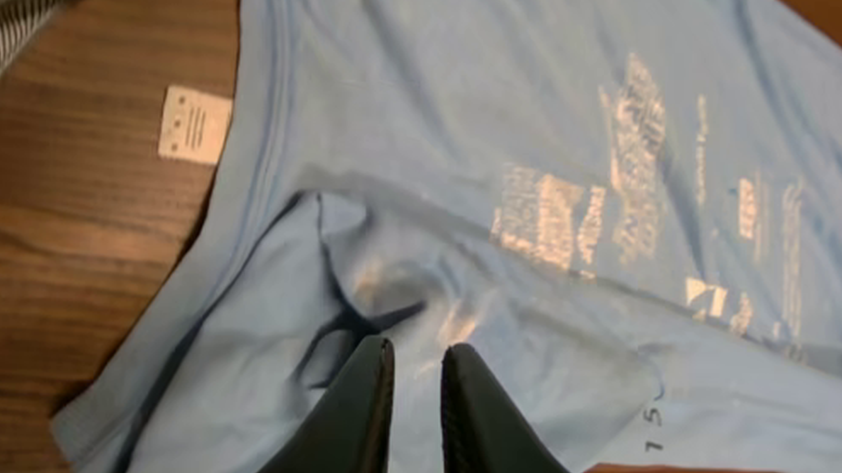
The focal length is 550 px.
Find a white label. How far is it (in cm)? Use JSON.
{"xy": [194, 109], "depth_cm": 20.7}
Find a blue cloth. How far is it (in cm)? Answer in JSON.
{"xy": [568, 167], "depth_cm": 30.5}
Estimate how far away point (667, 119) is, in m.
0.355
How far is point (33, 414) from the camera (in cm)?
17.3
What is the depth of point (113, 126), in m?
0.192
